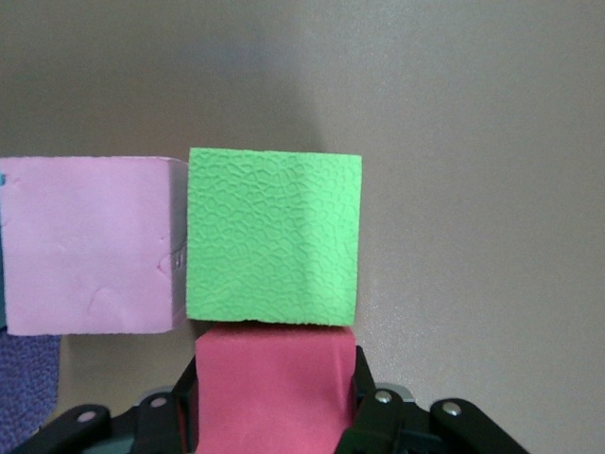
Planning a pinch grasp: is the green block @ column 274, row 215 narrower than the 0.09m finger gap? yep
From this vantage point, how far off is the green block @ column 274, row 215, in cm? 13.0cm from the camera.
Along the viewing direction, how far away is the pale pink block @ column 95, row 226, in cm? The pale pink block @ column 95, row 226 sits about 12.8cm away.
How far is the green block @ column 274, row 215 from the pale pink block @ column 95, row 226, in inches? Approximately 2.5in.
